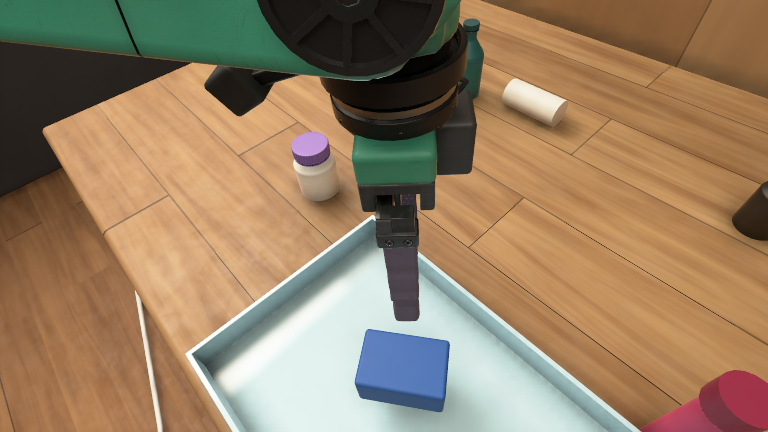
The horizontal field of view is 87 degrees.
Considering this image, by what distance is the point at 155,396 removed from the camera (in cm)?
121.6

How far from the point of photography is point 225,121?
845 mm

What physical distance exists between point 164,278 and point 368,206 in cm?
51.6

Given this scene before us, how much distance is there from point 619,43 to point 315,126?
0.76 meters

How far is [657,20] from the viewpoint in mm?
887

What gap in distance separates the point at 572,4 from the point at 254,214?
0.92m

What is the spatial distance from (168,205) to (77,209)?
143.0cm

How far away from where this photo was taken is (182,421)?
118.3 centimetres

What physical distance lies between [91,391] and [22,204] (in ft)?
3.51

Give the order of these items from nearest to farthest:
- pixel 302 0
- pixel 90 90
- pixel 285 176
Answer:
pixel 302 0
pixel 285 176
pixel 90 90

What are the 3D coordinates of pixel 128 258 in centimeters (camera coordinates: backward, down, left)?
(-63.3, 6.6, 39.9)

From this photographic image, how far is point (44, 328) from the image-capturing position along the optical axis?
1404 mm

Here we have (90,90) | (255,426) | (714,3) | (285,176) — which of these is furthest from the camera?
(90,90)

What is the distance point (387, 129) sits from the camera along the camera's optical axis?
18.3 centimetres

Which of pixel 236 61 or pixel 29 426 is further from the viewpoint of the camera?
pixel 29 426

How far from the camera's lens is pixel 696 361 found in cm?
48.2

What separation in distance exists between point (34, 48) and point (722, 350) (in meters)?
2.31

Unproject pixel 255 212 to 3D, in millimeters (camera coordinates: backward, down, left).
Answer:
(-677, -6, 215)

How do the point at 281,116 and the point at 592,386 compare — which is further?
the point at 281,116

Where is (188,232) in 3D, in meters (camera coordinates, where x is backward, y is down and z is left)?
(-0.659, 0.027, 0.318)

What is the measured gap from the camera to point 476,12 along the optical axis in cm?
108.5

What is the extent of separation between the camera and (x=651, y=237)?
597 mm

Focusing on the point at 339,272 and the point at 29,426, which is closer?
the point at 339,272
